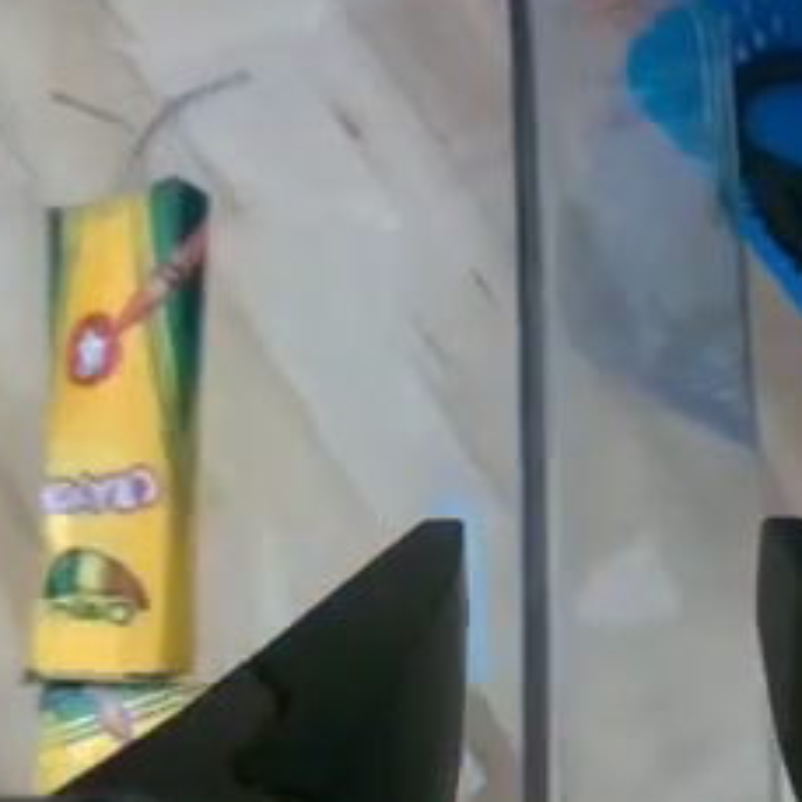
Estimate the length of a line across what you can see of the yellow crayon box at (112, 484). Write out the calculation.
Physical size ≈ 3.0 cm
Edges: (41, 482), (191, 487)
Size in pixels = √((191 - 41)² + (487 - 482)²) = 150 px
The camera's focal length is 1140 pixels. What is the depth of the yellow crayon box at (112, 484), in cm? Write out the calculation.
Depth = focal length · physical size / size in pixels = 1140 · 3.0 / 150 = 22.8 cm
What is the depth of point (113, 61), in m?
0.448
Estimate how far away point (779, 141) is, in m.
0.372
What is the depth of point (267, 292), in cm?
42.7
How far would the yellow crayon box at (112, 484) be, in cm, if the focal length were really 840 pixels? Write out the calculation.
Depth = focal length · physical size / size in pixels = 840 · 3.0 / 150 = 16.8 cm
